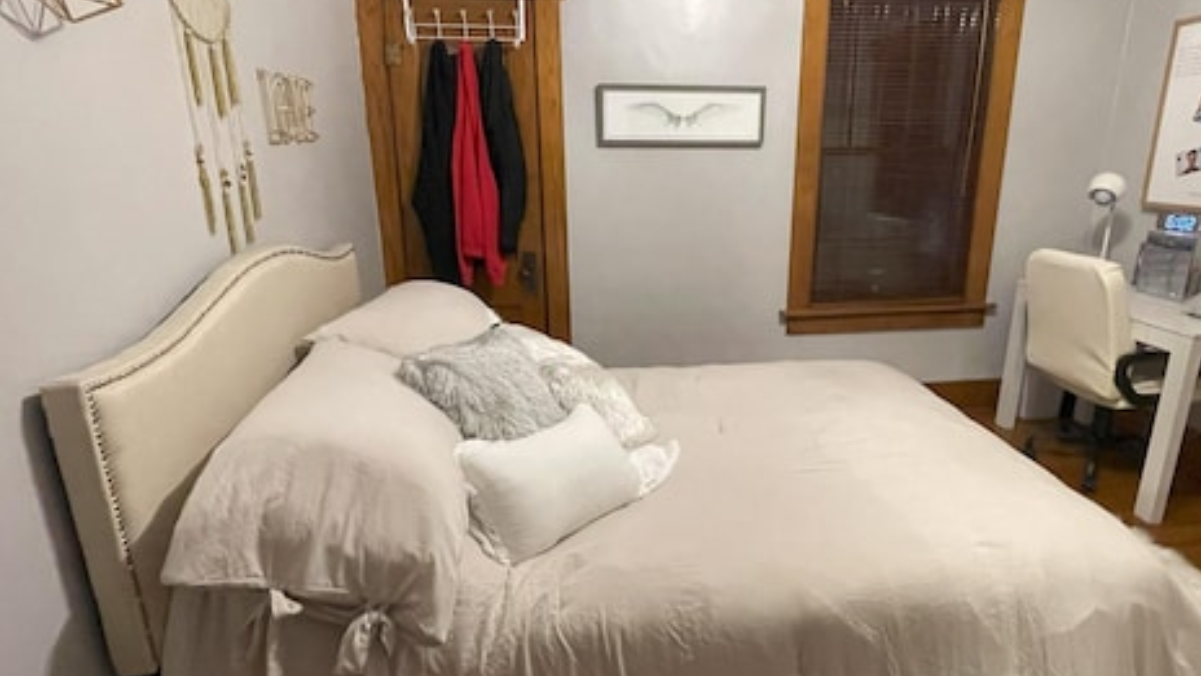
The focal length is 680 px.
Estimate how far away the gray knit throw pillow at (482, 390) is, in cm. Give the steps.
Edge pixels: (397, 370), (567, 414)
Physical size ≈ 40.6 cm
Size in the image = √((567 − 397)² + (414 − 370)²) = 176 px
Distance = focal length × physical size ÷ size in the image = 680 × 40.6 ÷ 176 = 156.9 cm
